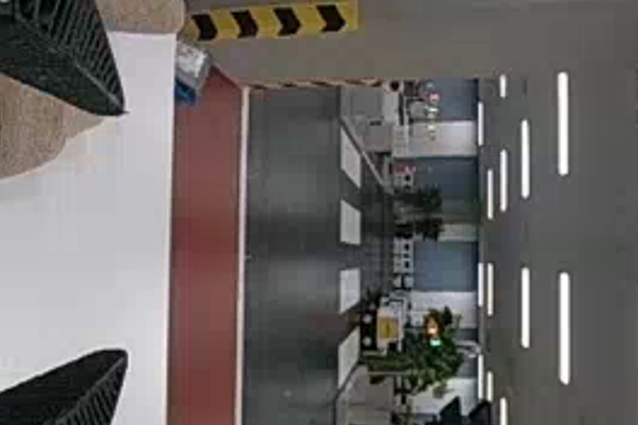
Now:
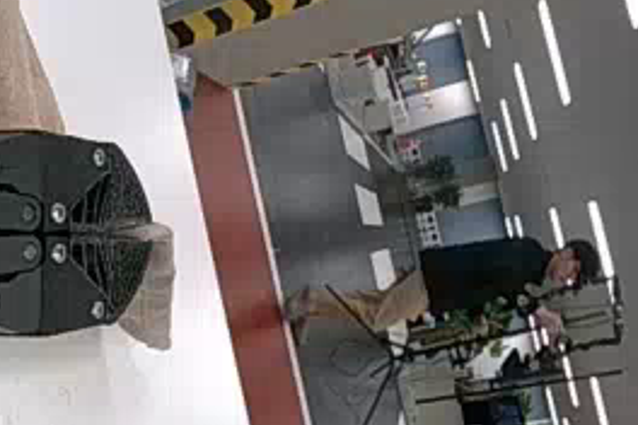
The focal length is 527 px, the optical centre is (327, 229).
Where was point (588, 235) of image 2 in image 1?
[553, 304]
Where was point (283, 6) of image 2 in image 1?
[312, 26]
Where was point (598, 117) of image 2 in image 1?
[589, 195]
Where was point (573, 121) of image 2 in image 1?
[565, 192]
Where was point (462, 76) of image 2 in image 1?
[471, 116]
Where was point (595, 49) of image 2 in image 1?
[602, 131]
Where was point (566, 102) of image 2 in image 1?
[563, 173]
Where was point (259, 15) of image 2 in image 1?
[286, 29]
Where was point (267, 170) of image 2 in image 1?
[257, 174]
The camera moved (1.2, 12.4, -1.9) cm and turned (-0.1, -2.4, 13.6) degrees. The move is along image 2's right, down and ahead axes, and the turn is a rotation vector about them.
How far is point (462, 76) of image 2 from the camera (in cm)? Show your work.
In image 1: (471, 116)
Lens distortion: small
Corrected for the turn = (471, 116) rotated by (0.1, 2.4, -13.6) degrees = (464, 80)
Shift in y = 80 - 76 = 4 px, too small to triangulate
Depth ≈ 934.4 cm
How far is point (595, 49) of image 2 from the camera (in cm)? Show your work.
In image 1: (602, 131)
Lens distortion: small
Corrected for the turn = (602, 131) rotated by (0.1, 2.4, -13.6) degrees = (599, 62)
Shift in y = 62 - 49 = 13 px
Pixels from centre = 62 - 229 = -167 px
Depth = (focal length * move down - pixels from centre * move ahead) / shift = (527 * 12.4 - (-167) * (-1.9)) / 13 = (6534.8 - 317.3) / 13 = 6217.5 / 13 = 478.3 cm
